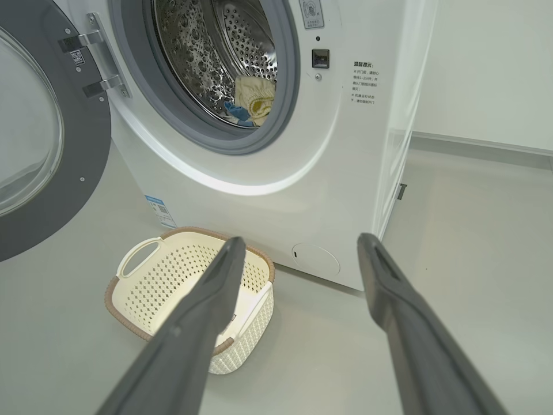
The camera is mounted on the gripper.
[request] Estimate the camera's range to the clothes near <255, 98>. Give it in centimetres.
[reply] 59.9 cm
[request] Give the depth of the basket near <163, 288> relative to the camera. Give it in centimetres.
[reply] 65.6 cm
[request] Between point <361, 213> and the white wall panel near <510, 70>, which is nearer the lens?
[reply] Point <361, 213>
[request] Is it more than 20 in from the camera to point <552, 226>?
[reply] Yes
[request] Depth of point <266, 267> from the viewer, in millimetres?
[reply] 548 mm
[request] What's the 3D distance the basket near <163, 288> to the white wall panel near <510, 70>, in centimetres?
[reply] 105.2 cm
